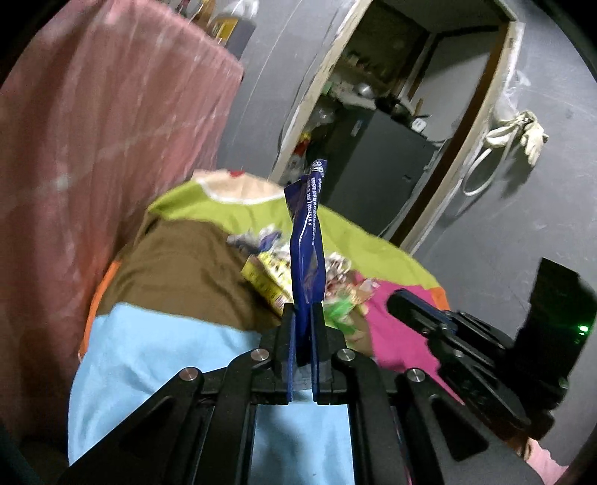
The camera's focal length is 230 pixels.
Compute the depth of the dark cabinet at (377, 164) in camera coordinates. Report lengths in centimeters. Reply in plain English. It's about 113.4 cm away.
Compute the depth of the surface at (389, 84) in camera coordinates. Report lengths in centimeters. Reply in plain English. It's about 153.6 cm away.
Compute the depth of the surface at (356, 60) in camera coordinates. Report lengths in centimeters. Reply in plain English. It's about 141.4 cm away.
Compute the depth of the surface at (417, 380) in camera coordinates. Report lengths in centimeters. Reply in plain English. It's about 6.1 cm away.
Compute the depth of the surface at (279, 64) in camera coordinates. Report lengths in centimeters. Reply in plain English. It's about 53.1 cm away.
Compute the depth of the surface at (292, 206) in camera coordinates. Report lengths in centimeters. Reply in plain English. It's about 14.9 cm away.
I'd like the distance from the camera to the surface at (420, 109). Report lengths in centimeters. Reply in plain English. 132.0 cm from the camera.
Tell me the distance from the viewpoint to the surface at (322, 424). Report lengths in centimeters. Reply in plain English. It's 14.2 cm away.
